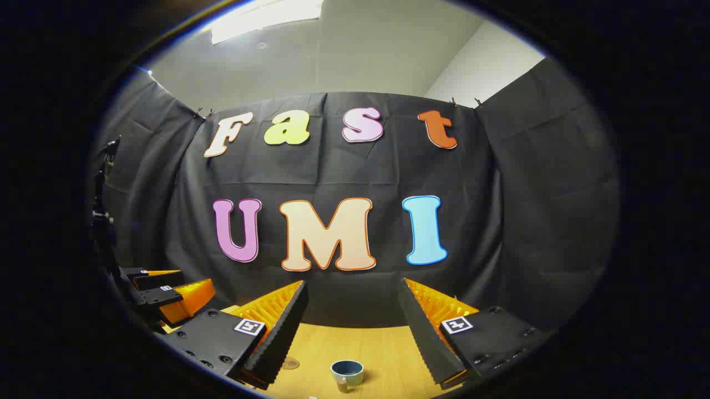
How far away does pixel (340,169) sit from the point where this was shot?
70.8cm

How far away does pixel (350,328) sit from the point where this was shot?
57.6cm

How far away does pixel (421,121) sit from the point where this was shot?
78.2cm

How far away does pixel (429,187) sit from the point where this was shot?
68.7cm

